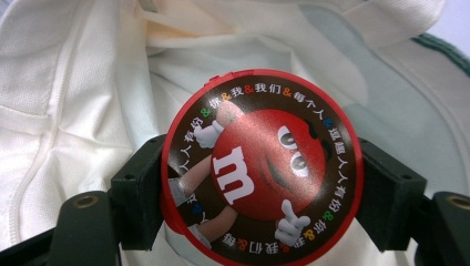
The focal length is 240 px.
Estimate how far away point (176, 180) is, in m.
0.079
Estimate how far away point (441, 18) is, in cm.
23.4
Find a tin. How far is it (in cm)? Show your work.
Position in the image: (261, 166)
Endpoints: (162, 166), (363, 166)
Span in pixels = 363 - 162 = 201 px
Physical span ≈ 6.6 cm
Distance = focal length × physical span / span in pixels = 240 × 6.6 / 201 = 7.9 cm
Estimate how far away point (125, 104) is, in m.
0.164
